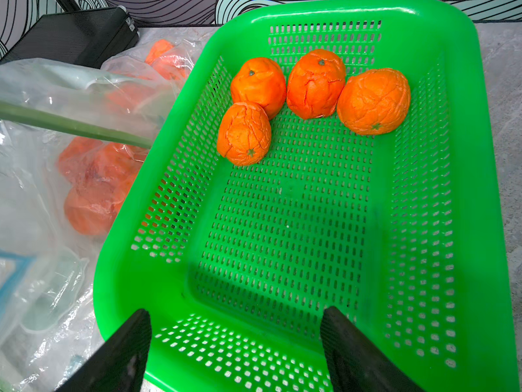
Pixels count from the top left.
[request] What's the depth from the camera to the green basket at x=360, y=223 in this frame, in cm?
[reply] approximately 23.8 centimeters
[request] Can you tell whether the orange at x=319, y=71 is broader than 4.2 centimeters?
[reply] yep
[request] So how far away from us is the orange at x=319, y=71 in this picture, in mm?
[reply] approximately 258 millimeters
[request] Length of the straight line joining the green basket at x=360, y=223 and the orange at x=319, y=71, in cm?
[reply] approximately 16.9 centimeters
